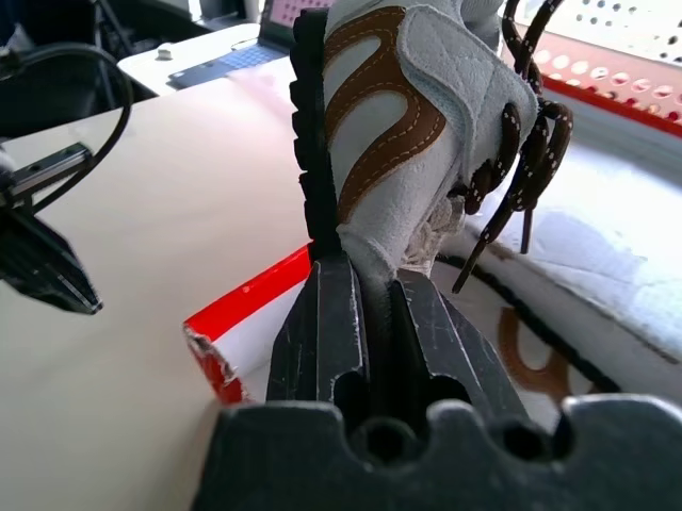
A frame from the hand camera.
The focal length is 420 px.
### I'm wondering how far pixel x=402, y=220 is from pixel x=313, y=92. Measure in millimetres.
About 55 millimetres apart.

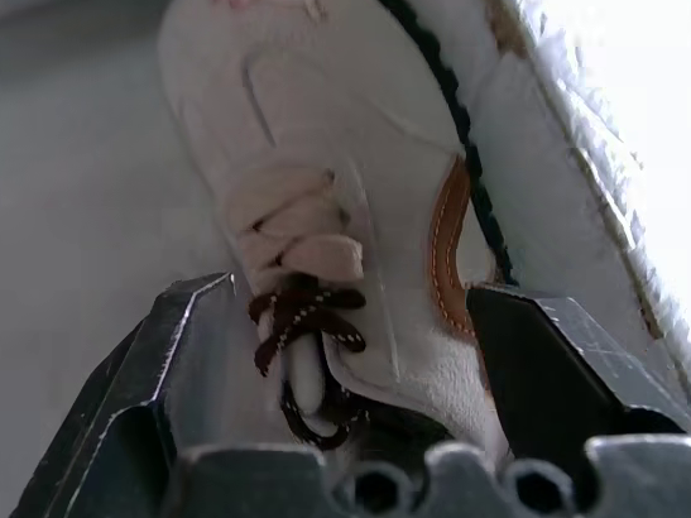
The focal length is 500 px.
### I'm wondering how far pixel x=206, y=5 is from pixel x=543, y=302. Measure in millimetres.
About 101 millimetres apart.

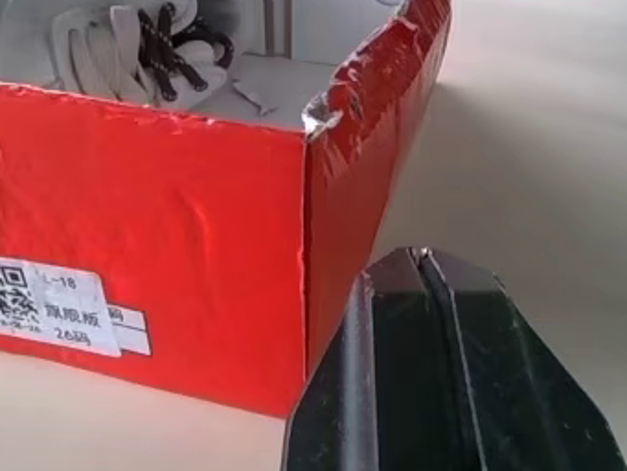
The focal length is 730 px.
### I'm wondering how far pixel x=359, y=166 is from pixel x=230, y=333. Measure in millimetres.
About 49 millimetres apart.

